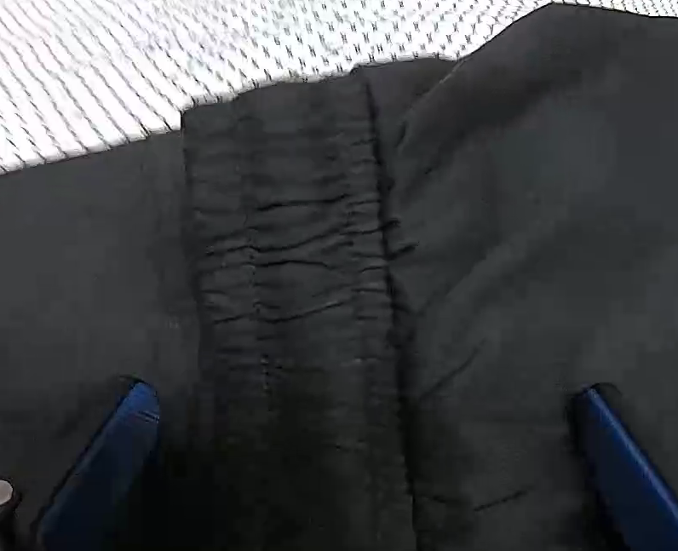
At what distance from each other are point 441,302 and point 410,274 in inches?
0.46

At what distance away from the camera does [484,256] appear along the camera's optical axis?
0.147 meters

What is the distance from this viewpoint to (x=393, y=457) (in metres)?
0.129

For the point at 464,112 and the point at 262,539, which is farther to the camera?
the point at 464,112

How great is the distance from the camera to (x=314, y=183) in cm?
15.3

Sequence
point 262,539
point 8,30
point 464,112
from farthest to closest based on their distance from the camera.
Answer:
1. point 8,30
2. point 464,112
3. point 262,539

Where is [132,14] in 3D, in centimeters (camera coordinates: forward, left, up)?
(27.0, 12.6, 15.5)

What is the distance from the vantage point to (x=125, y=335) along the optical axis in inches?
5.37

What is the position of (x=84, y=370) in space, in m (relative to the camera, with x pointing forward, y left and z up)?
(0.130, 0.069, -0.027)

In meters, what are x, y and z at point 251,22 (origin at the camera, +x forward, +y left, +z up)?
(0.262, 0.049, 0.138)

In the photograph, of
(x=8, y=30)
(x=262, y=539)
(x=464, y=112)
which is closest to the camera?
(x=262, y=539)

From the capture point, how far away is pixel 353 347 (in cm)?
14.1

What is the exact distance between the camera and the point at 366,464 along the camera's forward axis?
0.419 feet

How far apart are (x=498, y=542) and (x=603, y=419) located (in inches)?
1.57

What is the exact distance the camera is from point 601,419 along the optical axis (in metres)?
0.107

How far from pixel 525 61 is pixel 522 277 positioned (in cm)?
8.3

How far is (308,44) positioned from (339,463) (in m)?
0.205

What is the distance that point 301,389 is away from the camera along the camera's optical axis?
13.7cm

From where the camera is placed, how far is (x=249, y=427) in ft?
0.435

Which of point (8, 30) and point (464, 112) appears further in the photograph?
point (8, 30)

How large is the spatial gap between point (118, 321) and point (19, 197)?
0.074 m

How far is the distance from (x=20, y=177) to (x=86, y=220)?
4.4 centimetres

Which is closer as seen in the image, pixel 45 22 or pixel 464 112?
pixel 464 112
